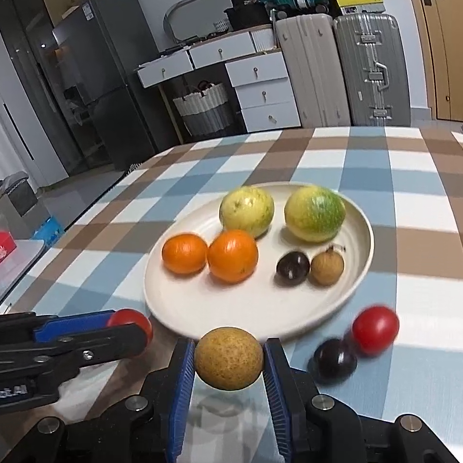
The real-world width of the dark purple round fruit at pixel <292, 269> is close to 2.6 cm.
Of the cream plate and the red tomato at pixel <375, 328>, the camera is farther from the cream plate.
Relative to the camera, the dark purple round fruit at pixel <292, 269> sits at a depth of 21.5 cm.
